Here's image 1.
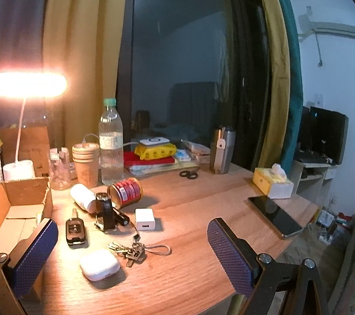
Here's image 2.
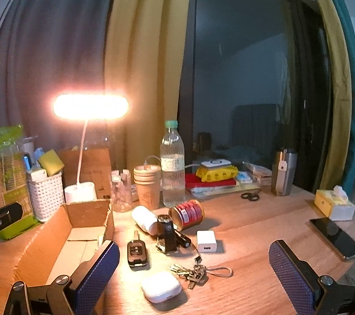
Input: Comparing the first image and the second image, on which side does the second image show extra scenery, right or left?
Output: left
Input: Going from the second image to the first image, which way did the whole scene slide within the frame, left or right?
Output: left
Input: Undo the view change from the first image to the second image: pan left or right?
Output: right
